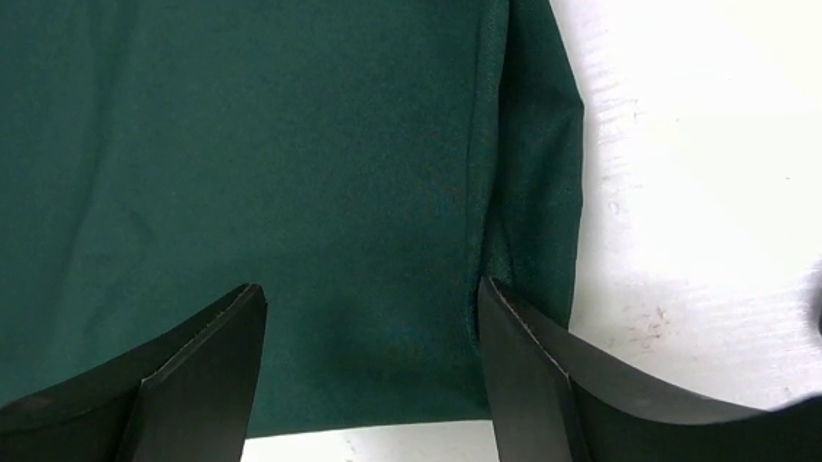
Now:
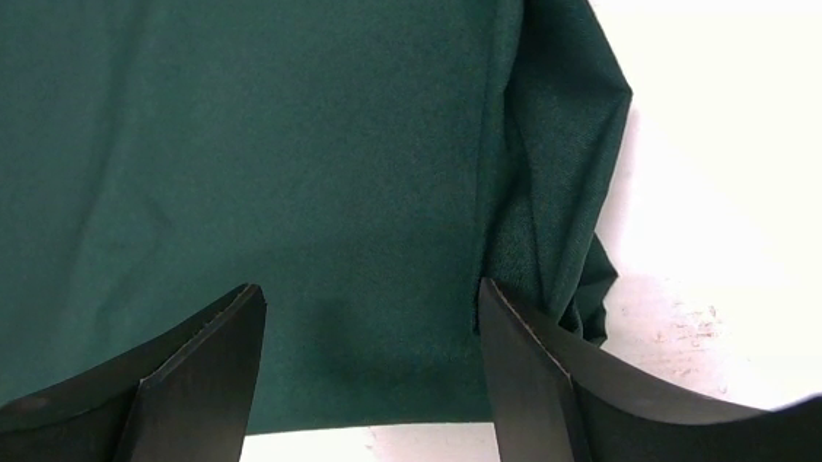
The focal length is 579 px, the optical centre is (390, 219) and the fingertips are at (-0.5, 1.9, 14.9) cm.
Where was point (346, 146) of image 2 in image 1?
[316, 158]
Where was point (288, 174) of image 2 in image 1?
[263, 186]
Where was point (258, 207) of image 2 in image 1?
[235, 219]
